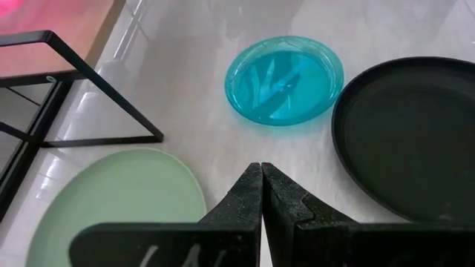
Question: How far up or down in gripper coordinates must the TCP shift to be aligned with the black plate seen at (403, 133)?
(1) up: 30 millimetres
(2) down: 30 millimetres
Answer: 2

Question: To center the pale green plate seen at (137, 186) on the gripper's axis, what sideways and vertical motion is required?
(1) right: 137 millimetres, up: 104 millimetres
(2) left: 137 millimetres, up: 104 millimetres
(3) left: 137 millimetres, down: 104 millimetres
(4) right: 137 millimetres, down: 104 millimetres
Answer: 3

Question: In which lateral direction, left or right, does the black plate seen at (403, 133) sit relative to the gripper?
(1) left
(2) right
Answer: 2

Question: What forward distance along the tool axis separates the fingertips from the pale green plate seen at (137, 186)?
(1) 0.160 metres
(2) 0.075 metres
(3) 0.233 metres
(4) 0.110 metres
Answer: 1

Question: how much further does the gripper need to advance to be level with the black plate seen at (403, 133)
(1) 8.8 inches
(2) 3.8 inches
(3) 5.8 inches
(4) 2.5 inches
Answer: 3

